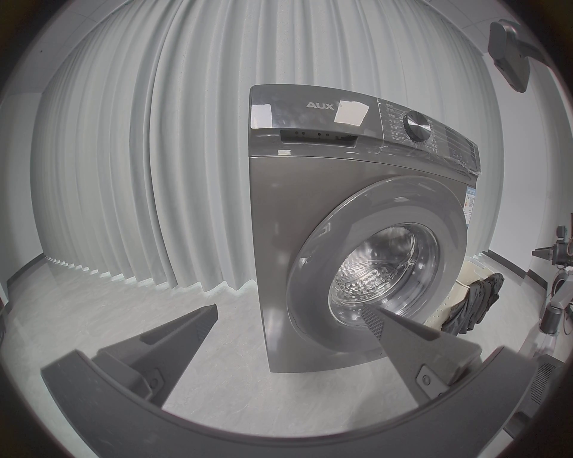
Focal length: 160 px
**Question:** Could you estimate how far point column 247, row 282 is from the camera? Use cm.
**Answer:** 97.6cm

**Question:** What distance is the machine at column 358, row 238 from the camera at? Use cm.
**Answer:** 26.0cm

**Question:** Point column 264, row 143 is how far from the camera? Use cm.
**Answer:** 21.8cm

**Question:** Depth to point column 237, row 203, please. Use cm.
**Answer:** 79.4cm

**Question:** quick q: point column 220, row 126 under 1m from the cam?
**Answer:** yep

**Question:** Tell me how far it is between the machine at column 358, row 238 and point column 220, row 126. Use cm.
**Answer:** 75.8cm

